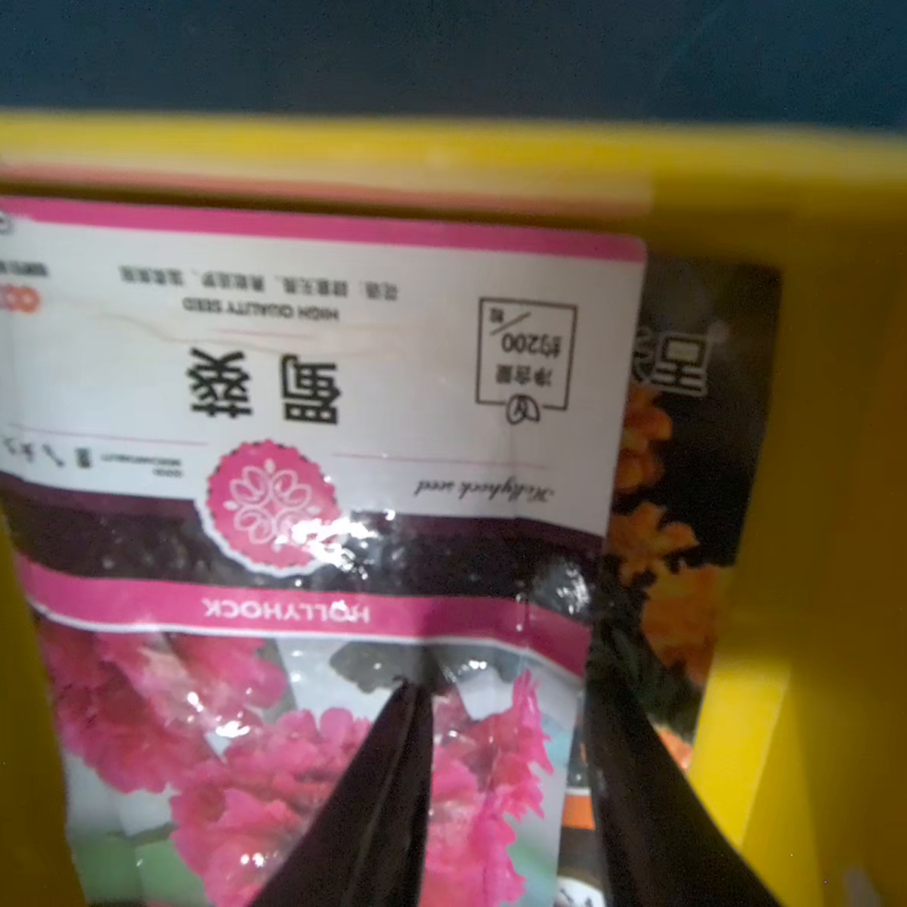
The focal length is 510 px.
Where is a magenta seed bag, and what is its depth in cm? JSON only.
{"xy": [293, 420], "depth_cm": 7.8}
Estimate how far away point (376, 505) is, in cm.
8.3
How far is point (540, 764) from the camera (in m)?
0.096
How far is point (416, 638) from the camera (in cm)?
9.0
